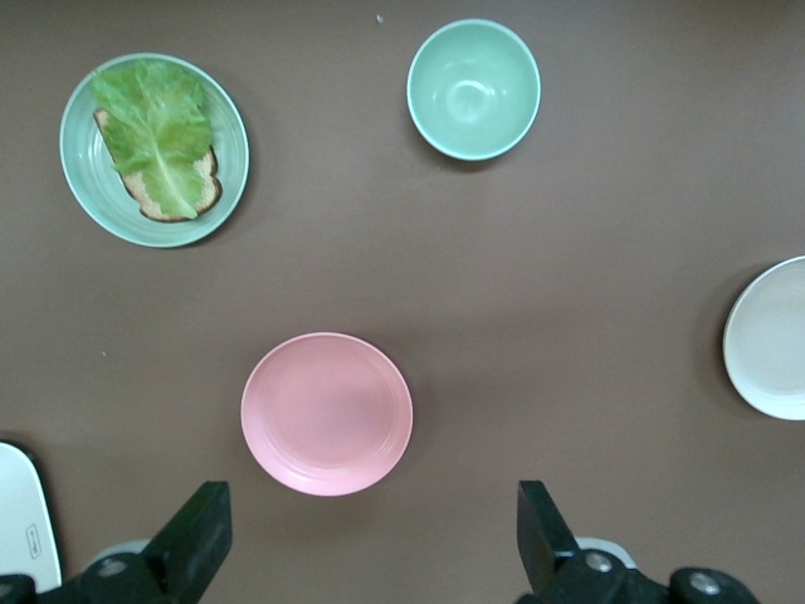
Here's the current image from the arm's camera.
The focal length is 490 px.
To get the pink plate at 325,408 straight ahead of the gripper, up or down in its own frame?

Down.

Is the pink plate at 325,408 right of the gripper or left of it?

Left.

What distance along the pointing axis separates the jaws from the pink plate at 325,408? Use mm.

417 millimeters.

